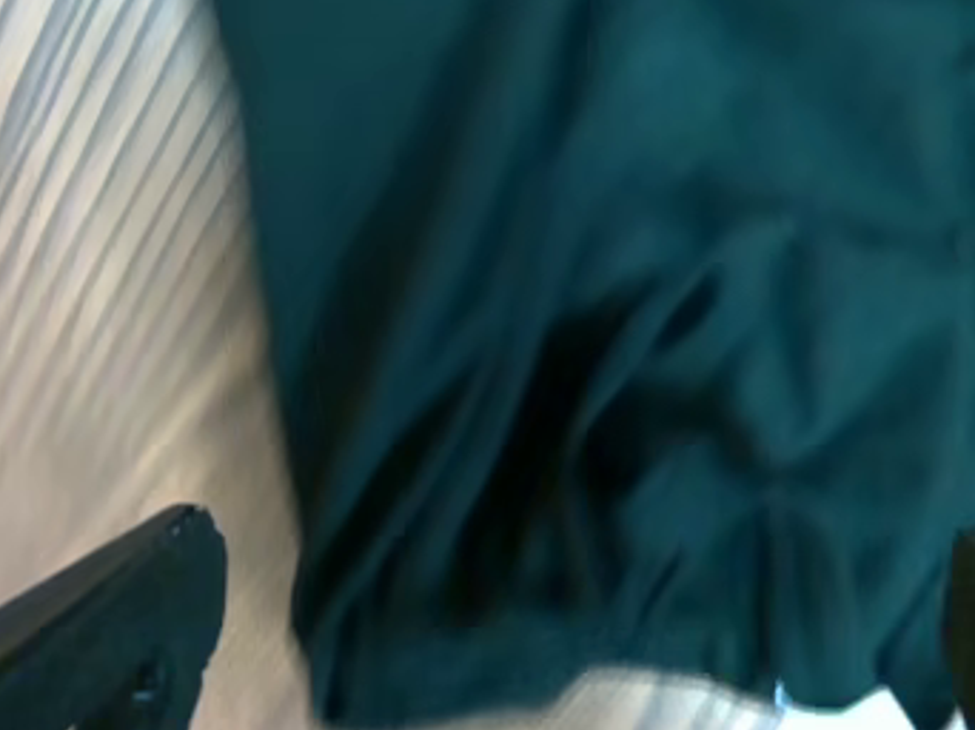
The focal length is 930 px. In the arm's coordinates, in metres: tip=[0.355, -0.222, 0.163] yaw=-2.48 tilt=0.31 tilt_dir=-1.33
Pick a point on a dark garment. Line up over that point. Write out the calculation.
Dark garment: pixel (665, 58)
Going straight down, the gripper lands at: (507, 249)
Offset right in the image ~ 0.044 m
Offset up in the image ~ 0.053 m
Image right, in the arm's axes = (cos(yaw), sin(yaw)) = (cos(-2.48), sin(-2.48)) = (-0.789, -0.614)
Image up, in the arm's axes = (-sin(yaw), cos(yaw)) = (0.614, -0.789)
Move = offset right * image right + offset up * image up = 0.044 * (-0.789, -0.614) + 0.053 * (0.614, -0.789) = (-0.002, -0.069) m
Goal = tip + move = (0.355, -0.222) + (-0.002, -0.069) = (0.353, -0.291) m
Length of the move = sqrt((-0.002)**2 + (-0.069)**2) = 0.069 m
Lined up to begin with (within 0.02 m)? 0.069 >= 0.02, so no
